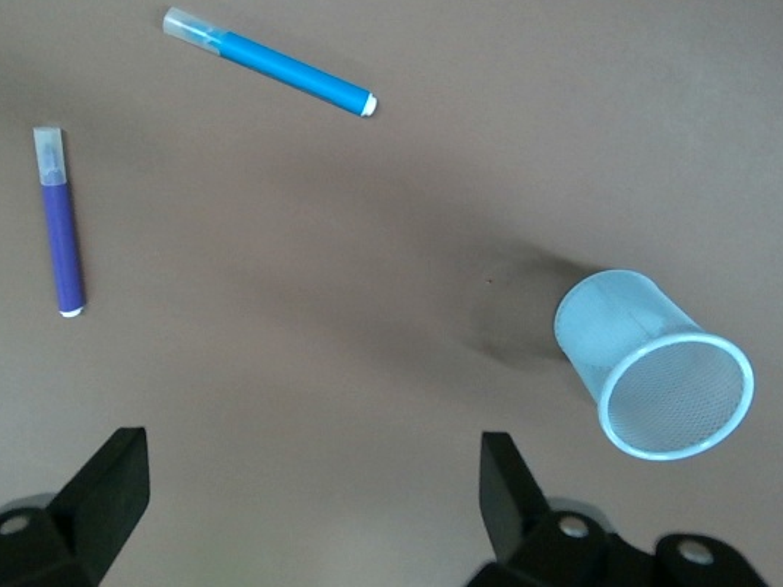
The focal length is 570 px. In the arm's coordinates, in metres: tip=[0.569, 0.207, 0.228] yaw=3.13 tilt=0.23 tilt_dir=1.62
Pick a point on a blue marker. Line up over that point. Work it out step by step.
Blue marker: at (181, 25)
Where the gripper would land: (334, 211)
Gap right in the image ≈ -0.087 m
Gap up in the image ≈ 0.119 m
Image right, in the arm's axes = (cos(yaw), sin(yaw)) = (cos(3.13), sin(3.13)) = (-1.000, 0.012)
Image up, in the arm's axes = (-sin(yaw), cos(yaw)) = (-0.012, -1.000)
Move = gap right × image right + gap up × image up = -0.087 × (-1.000, 0.012) + 0.119 × (-0.012, -1.000) = (0.086, -0.120) m
New position = tip + move = (0.569, 0.207) + (0.086, -0.120) = (0.655, 0.087) m
Distance to move = √(0.086² + (-0.120)²) = 0.148 m
Lined up before the move (within 0.02 m)? 0.148 ≥ 0.02, so no
